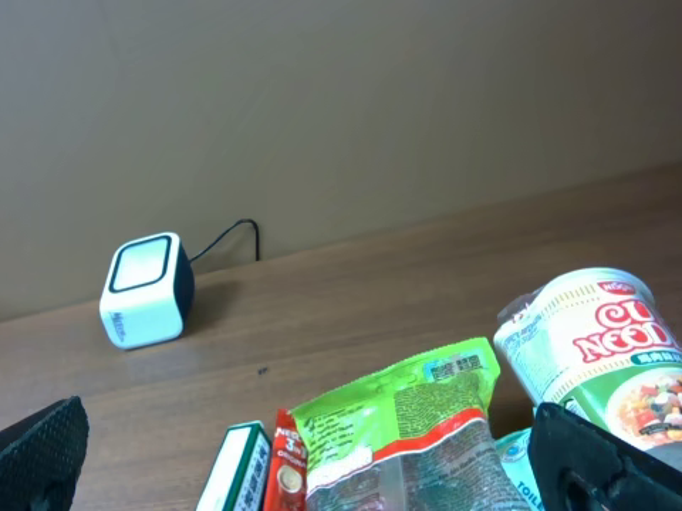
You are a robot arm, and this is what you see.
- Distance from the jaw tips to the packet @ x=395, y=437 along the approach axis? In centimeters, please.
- 12.5 centimeters
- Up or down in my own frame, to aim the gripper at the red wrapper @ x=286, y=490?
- Down
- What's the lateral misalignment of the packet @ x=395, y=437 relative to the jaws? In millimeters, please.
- Right by 50 millimeters
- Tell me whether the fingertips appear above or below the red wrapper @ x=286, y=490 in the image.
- Above
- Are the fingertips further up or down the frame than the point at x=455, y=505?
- Up
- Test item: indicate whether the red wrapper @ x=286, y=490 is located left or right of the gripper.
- Left
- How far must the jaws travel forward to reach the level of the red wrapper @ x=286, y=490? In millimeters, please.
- 126 millimeters
